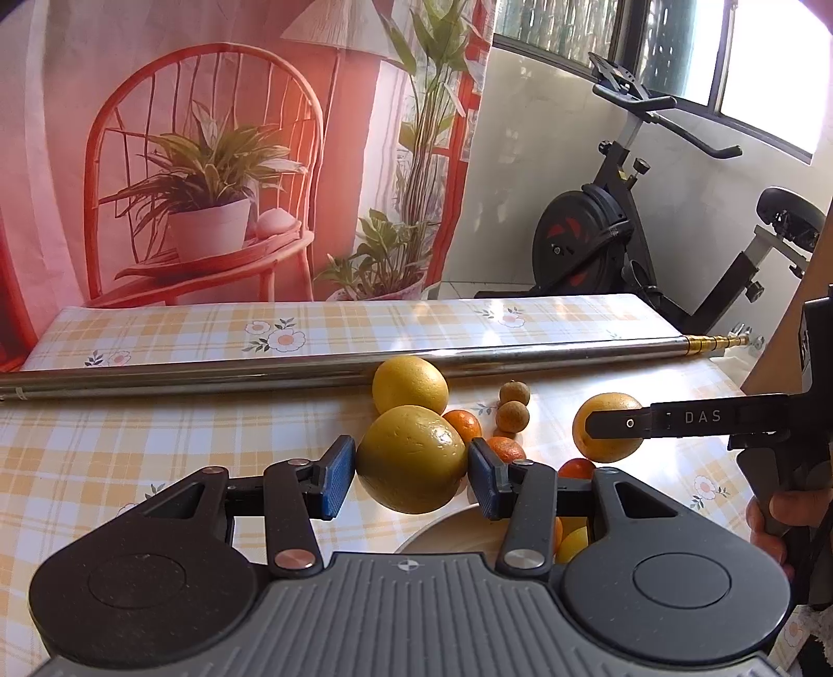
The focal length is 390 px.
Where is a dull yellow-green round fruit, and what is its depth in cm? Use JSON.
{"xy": [412, 454], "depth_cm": 13.5}
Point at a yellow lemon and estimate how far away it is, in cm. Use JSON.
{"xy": [597, 450], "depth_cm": 24.7}
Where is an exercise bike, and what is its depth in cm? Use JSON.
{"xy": [588, 245], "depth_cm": 115.1}
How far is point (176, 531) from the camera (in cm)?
6.0
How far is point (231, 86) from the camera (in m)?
0.41
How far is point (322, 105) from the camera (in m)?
0.55
